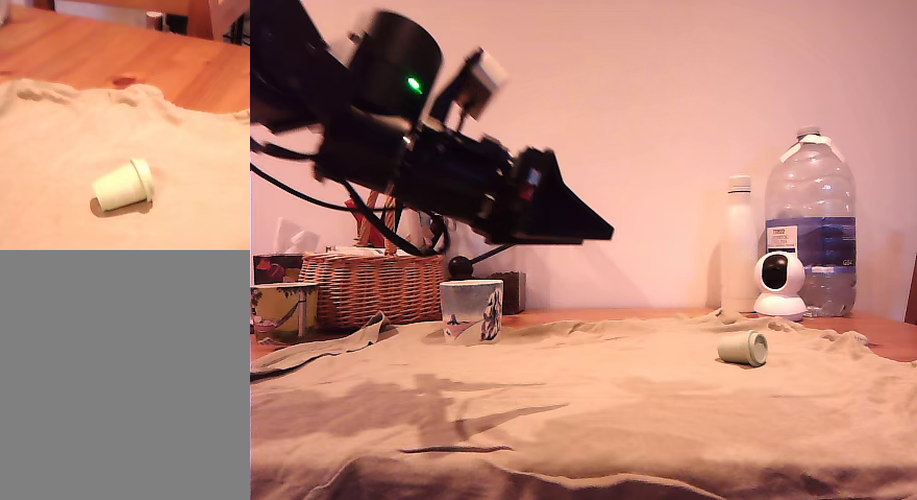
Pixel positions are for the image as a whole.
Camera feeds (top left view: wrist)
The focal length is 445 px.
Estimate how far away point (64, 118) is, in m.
0.437
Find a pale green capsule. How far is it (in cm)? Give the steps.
Pixel: (123, 185)
Opposite edges: (94, 191), (151, 177)
Size in pixels = sqrt((151 - 94)^2 + (191 - 177)^2) = 59 px
Real size: about 4.3 cm
Distance from the camera = focal length * real size / size in pixels = 445 * 4.3 / 59 = 32.4 cm
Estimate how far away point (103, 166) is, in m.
0.381
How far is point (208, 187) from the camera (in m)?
0.361
